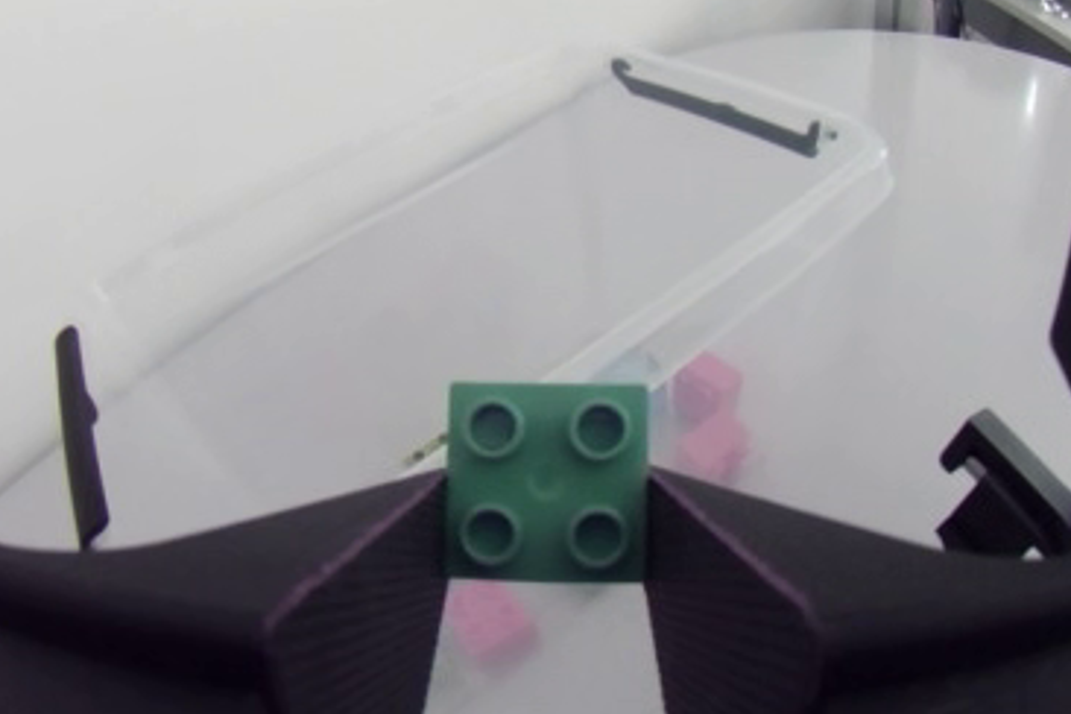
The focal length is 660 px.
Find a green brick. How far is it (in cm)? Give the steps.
Position in the image: (548, 443)
Edge pixels: (545, 384), (545, 580)
Apparent size = 580 − 384 = 196 px
Real size ≈ 3.0 cm
Distance = focal length × real size ÷ apparent size = 660 × 3.0 ÷ 196 = 10.1 cm
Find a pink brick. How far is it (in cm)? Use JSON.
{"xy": [709, 376], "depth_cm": 32.8}
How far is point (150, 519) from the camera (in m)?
0.34
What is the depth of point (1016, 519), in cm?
16.1
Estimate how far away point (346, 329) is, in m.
0.27
